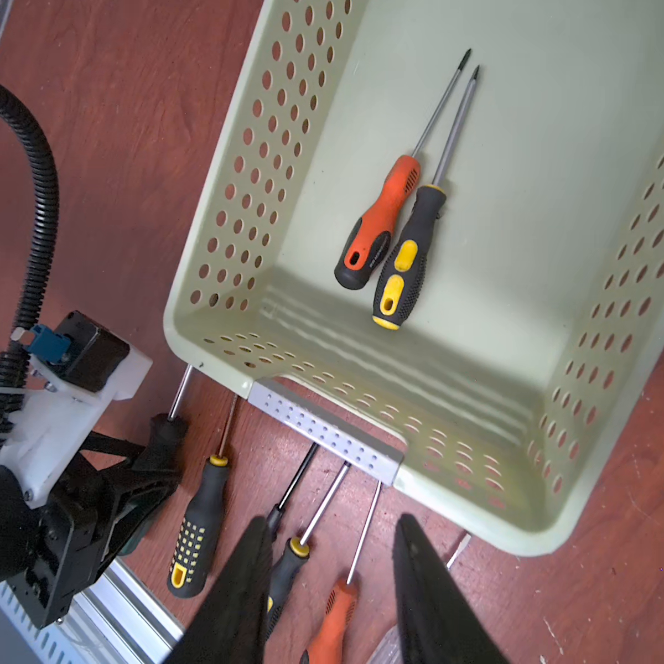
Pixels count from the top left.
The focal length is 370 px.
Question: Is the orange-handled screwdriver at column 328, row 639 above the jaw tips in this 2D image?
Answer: no

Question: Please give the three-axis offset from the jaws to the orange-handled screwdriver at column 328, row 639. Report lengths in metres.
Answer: left 0.009 meters, down 0.187 meters and forward 0.069 meters

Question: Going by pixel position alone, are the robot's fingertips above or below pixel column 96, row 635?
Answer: above

